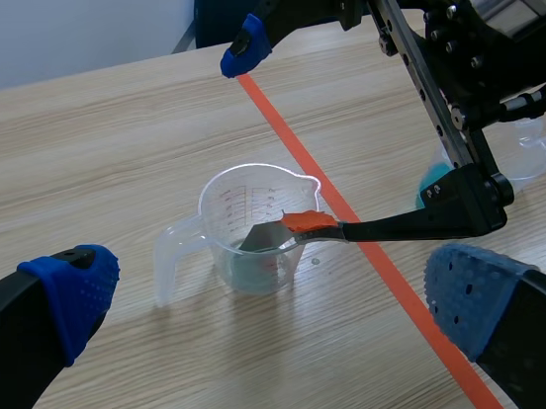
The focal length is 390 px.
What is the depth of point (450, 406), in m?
0.301
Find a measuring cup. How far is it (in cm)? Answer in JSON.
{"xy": [248, 195], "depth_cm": 34.5}
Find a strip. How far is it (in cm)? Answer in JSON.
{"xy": [477, 390], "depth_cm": 30.7}
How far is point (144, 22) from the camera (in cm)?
118.2
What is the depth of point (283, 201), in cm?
33.8
